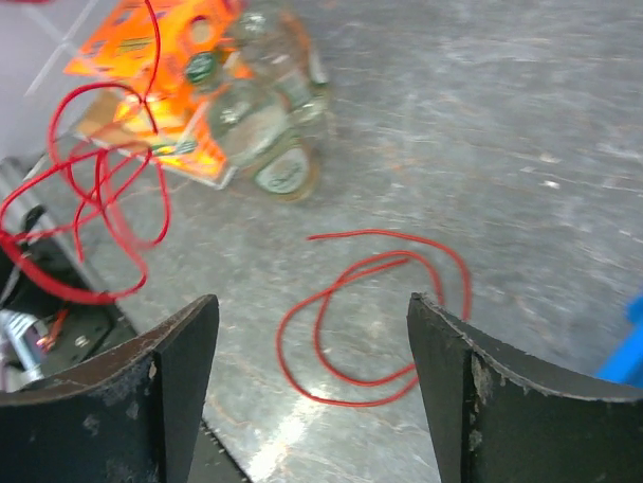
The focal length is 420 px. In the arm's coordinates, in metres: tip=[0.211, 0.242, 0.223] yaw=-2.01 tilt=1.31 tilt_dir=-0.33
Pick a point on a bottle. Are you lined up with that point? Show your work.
Bottle: pixel (245, 119)
Going straight down, the gripper lands at: (407, 373)
Error right in the picture ≈ -0.086 m
Error up in the picture ≈ 0.181 m
Picture right, in the arm's axes = (cos(yaw), sin(yaw)) = (cos(-2.01), sin(-2.01)) = (-0.425, -0.905)
Picture up, in the arm's axes = (-sin(yaw), cos(yaw)) = (0.905, -0.425)
Move = error right · picture right + error up · picture up = -0.086 · (-0.425, -0.905) + 0.181 · (0.905, -0.425) = (0.200, 0.001) m
Target = tip + move = (0.211, 0.242) + (0.200, 0.001) = (0.411, 0.243) m
Distance to move = √(0.200² + 0.001²) = 0.200 m
Lined up (within 0.02 m)? 0.200 ≥ 0.02, so no
